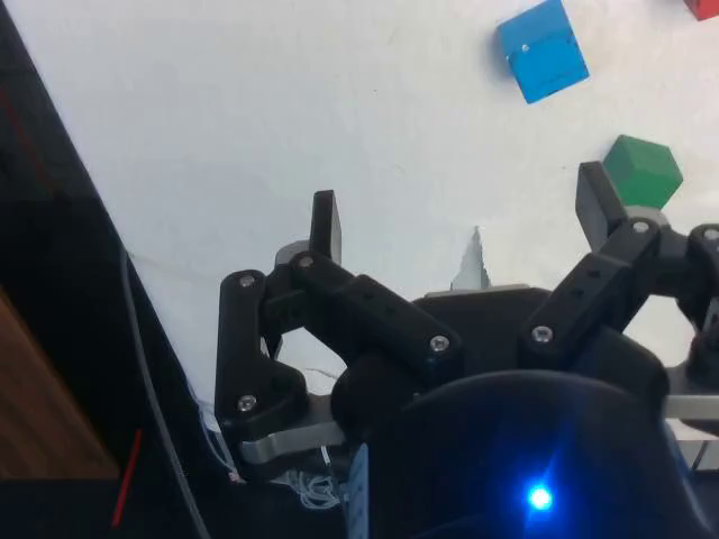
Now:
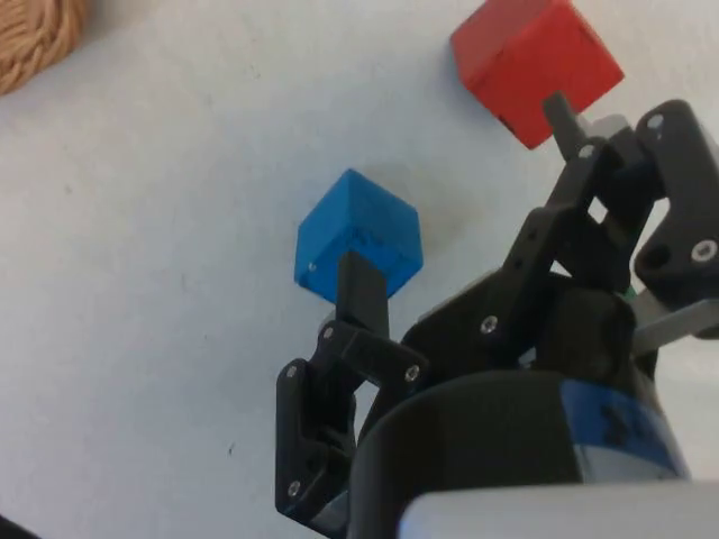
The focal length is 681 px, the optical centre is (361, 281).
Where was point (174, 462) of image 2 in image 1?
[277, 192]
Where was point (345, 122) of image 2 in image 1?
out of view
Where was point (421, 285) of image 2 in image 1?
[545, 106]
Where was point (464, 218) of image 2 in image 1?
[603, 64]
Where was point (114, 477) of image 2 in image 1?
[220, 189]
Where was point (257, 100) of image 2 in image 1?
out of view
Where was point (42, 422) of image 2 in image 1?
[201, 116]
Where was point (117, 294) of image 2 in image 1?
[340, 27]
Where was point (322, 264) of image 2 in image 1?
[534, 48]
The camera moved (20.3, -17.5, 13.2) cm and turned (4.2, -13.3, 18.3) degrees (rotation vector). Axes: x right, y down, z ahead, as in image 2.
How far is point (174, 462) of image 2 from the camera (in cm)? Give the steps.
In image 1: (277, 192)
Lens distortion: small
With the camera's turn undone = (277, 192) rotated by (-4.2, 13.3, -18.3) degrees = (418, 248)
Shift in x = 418 - 174 = 244 px
Pixels from centre = 418 - 361 = 57 px
Depth = (focal length * move right - pixels from centre * move ahead) / shift = (681 * 20.3 - 57 * 13.2) / 244 = (13824.3 - 752.4) / 244 = 13071.9 / 244 = 53.6 cm
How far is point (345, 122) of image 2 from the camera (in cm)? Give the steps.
In image 1: out of view, so can't triangulate
Depth ≈ 35.0 cm
